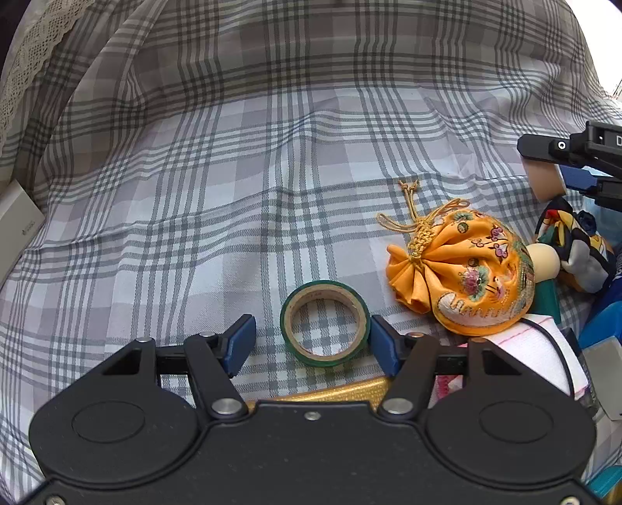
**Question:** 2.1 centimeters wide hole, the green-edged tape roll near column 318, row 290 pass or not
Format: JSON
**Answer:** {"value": false}

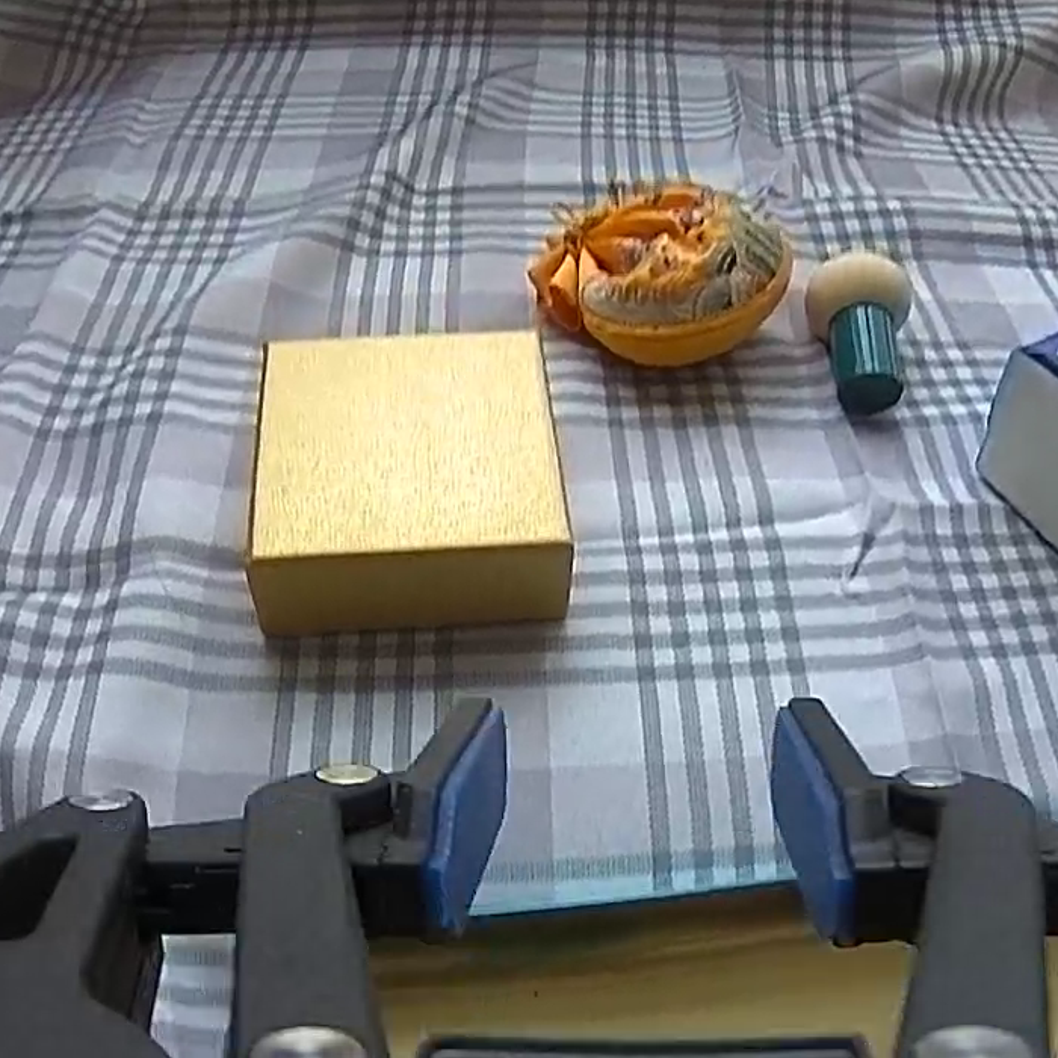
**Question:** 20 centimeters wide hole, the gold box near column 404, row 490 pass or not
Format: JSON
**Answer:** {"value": true}

